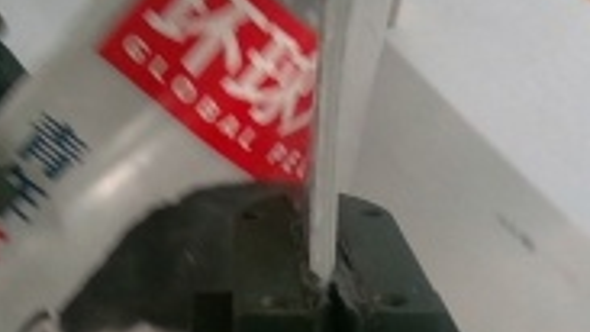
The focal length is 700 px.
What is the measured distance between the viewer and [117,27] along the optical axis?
8.30 inches

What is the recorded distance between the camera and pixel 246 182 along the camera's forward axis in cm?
20.2

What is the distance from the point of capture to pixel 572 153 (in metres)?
0.352

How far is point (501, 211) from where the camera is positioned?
32.4 cm

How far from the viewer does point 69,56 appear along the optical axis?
0.689ft

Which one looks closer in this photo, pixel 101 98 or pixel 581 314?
pixel 101 98

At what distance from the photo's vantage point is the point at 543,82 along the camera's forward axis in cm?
38.5

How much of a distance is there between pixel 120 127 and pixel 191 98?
0.075 feet

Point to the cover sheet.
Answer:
[349,20]

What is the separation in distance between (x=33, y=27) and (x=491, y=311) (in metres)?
0.283

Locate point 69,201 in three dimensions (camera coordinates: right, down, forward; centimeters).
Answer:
(-6.7, 1.1, 20.4)

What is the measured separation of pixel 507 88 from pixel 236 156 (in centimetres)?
22.0

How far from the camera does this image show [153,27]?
0.210 m

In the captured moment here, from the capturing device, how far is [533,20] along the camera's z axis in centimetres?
41.9

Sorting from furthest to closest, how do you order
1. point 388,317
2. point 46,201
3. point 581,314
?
point 581,314, point 46,201, point 388,317

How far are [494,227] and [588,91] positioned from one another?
0.113 metres

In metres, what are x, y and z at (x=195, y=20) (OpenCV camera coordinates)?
(-0.030, -0.043, 0.211)

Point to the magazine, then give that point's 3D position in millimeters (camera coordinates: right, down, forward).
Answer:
(46, 294), at (-73, 38, 198)

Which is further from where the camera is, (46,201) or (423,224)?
(423,224)
